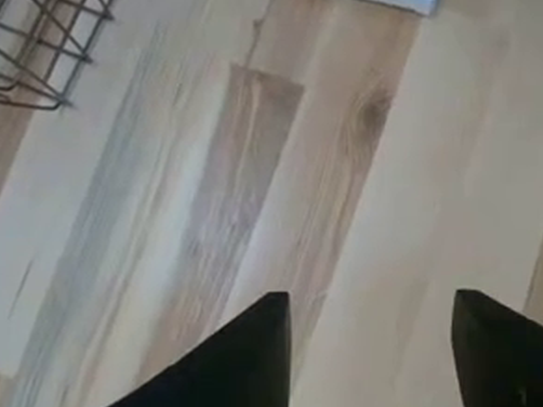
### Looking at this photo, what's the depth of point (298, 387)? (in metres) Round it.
The depth is 0.28 m.

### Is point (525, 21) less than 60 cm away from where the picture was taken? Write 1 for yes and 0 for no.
1

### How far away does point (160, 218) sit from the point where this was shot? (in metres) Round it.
About 0.30 m.

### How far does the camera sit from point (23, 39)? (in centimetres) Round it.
Somewhere near 33 cm.

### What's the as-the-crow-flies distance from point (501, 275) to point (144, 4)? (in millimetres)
Approximately 228 mm.

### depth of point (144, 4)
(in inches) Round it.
13 in from the camera.

